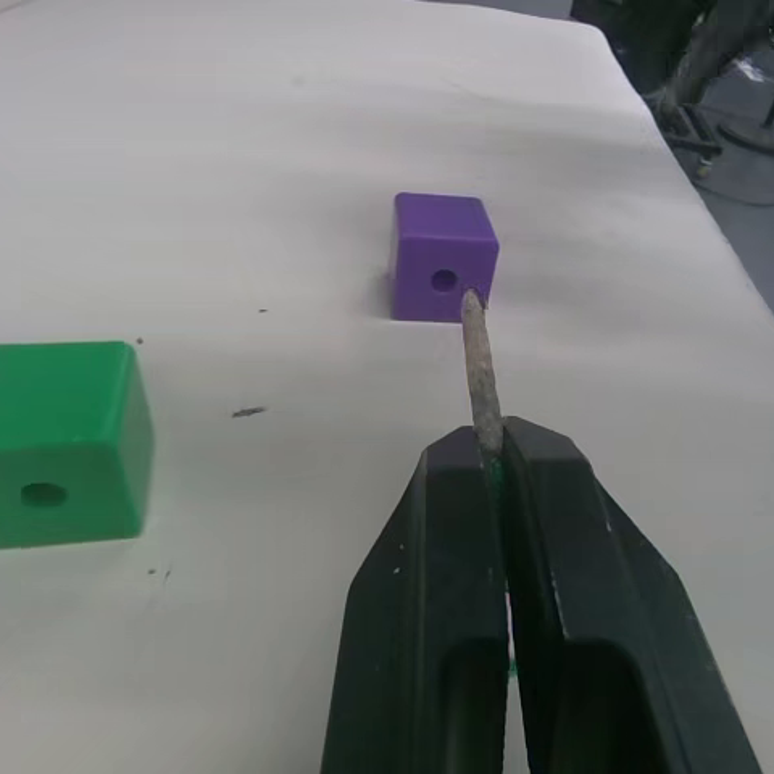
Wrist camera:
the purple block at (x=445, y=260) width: 3 cm
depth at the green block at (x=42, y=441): 11 cm
